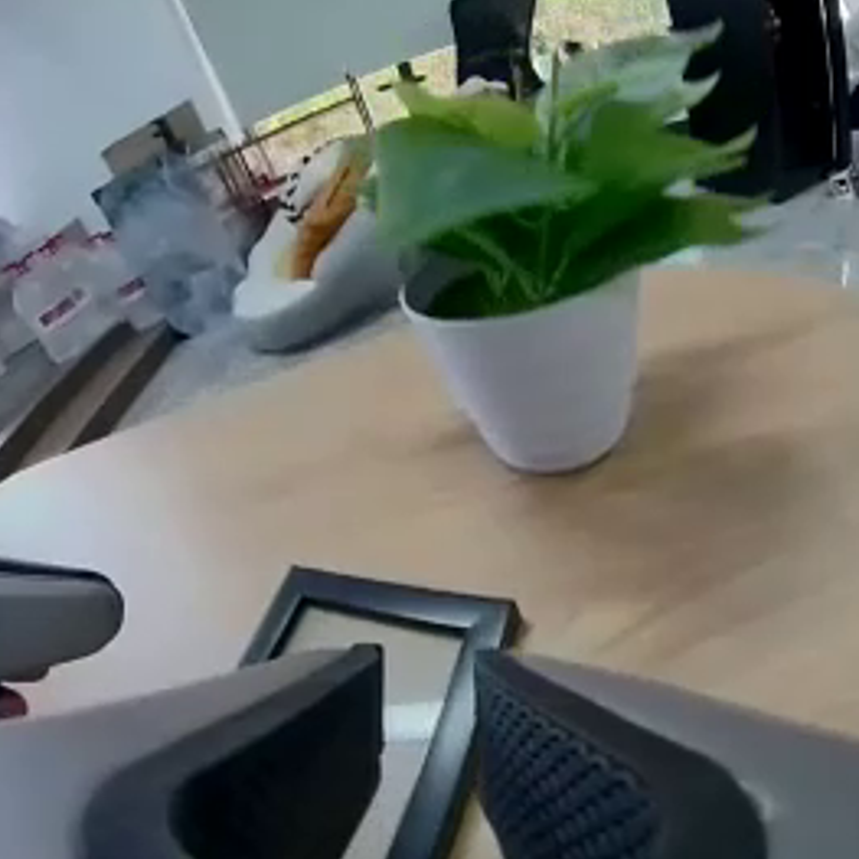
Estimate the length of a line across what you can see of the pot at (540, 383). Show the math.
Actual span ~ 8.4 cm
Edges: (446, 376), (636, 373)
Apparent span = sqrt((636 - 446)**2 + (376 - 373)**2) = 190 px
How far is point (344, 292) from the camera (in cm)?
147.3
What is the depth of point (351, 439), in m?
0.32
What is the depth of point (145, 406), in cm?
173.6
